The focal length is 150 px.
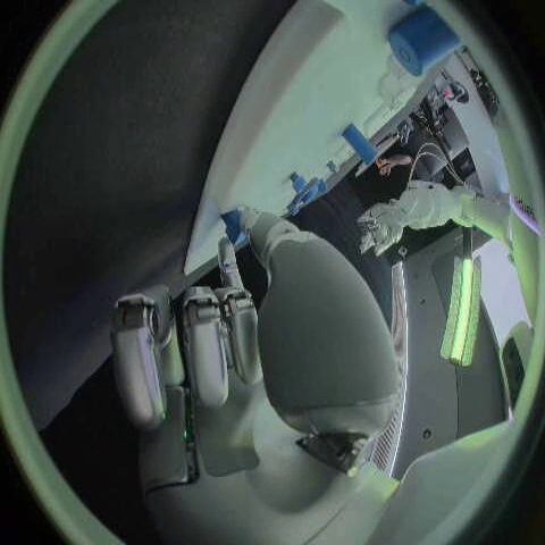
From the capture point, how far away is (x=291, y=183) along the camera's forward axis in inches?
6.29

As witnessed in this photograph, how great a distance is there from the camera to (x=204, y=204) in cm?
9.9

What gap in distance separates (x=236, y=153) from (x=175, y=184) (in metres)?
0.04

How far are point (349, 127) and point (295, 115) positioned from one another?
0.313 ft

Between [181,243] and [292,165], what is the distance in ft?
0.37

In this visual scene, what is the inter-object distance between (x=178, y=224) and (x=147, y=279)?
6.2 centimetres

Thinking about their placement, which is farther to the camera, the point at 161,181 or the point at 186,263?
the point at 186,263

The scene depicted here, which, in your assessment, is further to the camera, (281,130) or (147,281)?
(147,281)

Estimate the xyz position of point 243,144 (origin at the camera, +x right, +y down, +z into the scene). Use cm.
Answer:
(-1.2, -5.0, 6.4)

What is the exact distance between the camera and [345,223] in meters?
1.68

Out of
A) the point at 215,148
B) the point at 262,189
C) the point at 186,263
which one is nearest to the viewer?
the point at 215,148

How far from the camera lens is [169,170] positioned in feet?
0.20

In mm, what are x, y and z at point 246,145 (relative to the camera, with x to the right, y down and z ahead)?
(-10, -49, 64)

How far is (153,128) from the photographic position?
1.52 inches

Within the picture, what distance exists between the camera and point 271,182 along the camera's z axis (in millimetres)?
118

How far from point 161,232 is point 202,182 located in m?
0.04

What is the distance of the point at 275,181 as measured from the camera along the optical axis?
12.2cm

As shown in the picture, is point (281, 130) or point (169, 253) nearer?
point (281, 130)

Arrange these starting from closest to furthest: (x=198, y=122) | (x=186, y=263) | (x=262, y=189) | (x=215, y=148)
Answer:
(x=198, y=122), (x=215, y=148), (x=262, y=189), (x=186, y=263)

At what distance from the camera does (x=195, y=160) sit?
0.07m

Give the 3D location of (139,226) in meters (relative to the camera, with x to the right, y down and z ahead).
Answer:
(-0.076, -0.022, 0.070)

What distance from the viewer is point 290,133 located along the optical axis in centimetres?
7.3

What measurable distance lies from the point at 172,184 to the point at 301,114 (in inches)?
2.95
